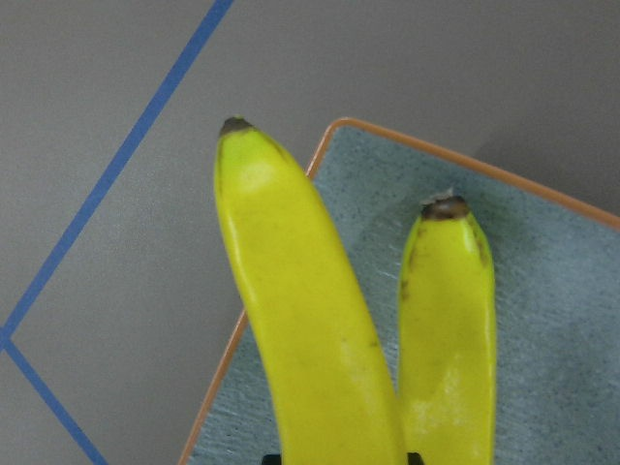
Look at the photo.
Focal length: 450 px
### distance from camera to point (129, 316)? Use centimetres. A rough figure will do. Tell me briefly.
Approximately 29 centimeters.

### Point (436, 370) — depth? Use centimetres. A rough figure will do. Tell me briefly.
16 centimeters or so.

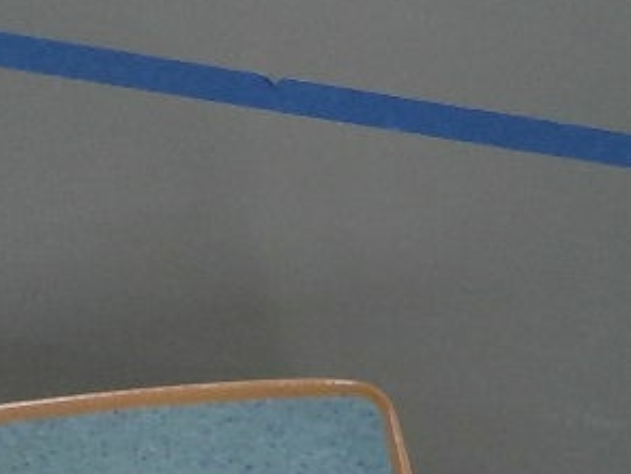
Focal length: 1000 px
### distance from camera to point (574, 337)? Use centimetres. A rough figure will do. Tell me briefly.
Approximately 29 centimeters.

### Point (357, 213) — depth? Use centimetres. A rough figure will do. Tell me briefly.
29 centimeters or so.

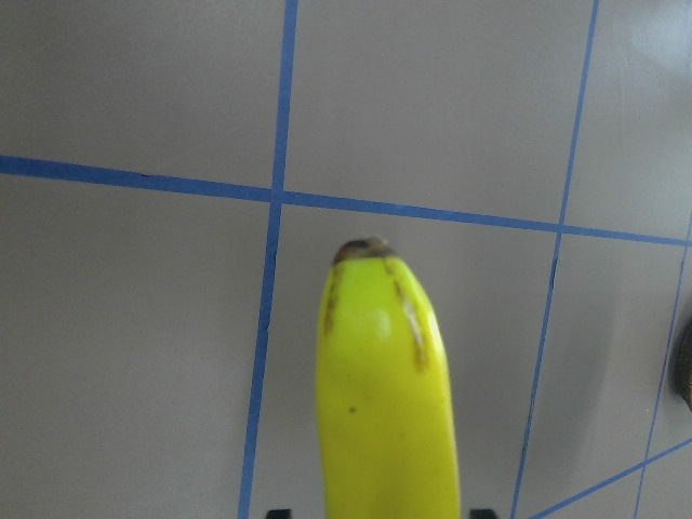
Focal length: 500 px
### distance from camera to point (209, 471)? Use centimetres. A rough figure will do. Tell me briefly.
Approximately 38 centimeters.

### Point (133, 212) — depth? Use centimetres. A rough figure will do. Tell me briefly.
32 centimeters or so.

